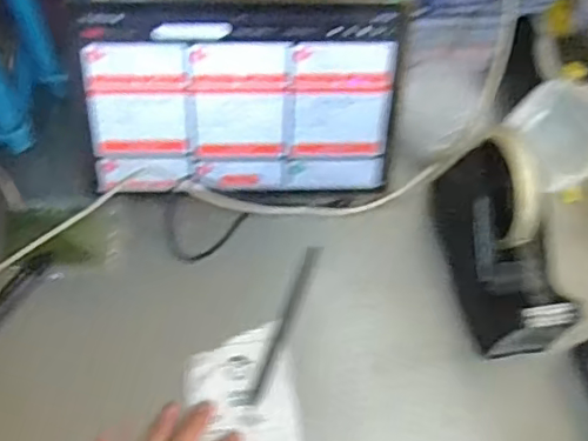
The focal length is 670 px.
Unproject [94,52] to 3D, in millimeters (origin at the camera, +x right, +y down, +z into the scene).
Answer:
(-147, -123, 483)

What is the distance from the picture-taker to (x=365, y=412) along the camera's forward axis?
1.749 feet

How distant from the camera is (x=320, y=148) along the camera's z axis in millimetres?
546

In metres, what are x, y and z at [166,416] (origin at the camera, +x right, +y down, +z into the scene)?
(-0.095, 0.145, 0.489)

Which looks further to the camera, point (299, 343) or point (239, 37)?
point (299, 343)

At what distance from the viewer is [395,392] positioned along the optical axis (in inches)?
21.20

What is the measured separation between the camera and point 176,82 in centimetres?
50.1

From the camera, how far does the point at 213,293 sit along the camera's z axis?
0.569 meters

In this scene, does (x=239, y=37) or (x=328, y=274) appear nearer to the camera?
(x=239, y=37)

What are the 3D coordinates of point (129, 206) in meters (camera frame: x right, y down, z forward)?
(-0.135, -0.012, 0.540)

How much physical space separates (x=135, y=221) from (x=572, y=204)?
1.235 feet

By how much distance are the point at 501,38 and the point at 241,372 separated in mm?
335

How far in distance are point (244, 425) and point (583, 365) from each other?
0.883 feet

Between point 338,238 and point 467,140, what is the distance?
132 millimetres

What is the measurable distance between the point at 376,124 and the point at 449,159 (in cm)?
7.3

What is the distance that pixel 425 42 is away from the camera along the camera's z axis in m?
0.575

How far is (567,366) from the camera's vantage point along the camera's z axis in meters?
0.534

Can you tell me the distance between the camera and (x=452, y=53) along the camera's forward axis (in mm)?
607

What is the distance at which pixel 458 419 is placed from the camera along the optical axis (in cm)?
52.9

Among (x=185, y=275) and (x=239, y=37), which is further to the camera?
(x=185, y=275)

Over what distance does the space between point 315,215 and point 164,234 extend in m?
0.127
